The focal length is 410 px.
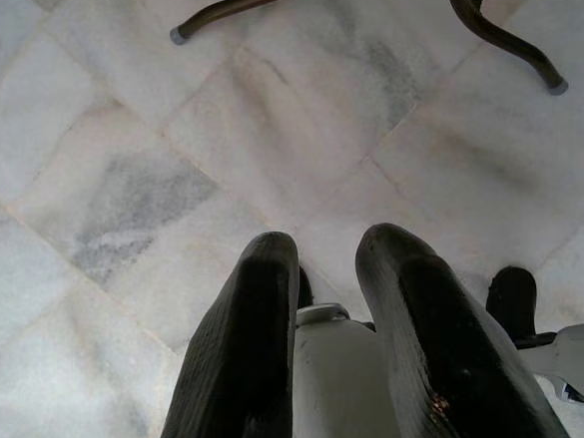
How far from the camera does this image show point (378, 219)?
632mm

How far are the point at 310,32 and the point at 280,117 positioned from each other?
148mm

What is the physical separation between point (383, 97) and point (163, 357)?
1.753 ft

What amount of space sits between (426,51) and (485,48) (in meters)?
0.09

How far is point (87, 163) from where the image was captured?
0.65 m

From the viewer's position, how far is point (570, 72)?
63.1 centimetres

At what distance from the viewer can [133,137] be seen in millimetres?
650

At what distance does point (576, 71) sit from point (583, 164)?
14.8 centimetres

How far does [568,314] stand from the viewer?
0.61 meters

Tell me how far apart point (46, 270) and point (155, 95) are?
0.33 meters

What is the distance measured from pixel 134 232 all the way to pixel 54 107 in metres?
0.24

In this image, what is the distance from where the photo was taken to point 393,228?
0.315 feet

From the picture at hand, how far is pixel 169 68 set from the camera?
25.73 inches

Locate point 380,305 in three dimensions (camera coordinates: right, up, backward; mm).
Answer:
(18, -17, -81)

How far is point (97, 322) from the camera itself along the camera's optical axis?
639 millimetres

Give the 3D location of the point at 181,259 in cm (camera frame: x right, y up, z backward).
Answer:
(-17.2, -6.4, -63.9)

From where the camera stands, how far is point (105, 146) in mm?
651

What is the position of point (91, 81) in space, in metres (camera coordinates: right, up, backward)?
(-0.322, 0.221, -0.657)
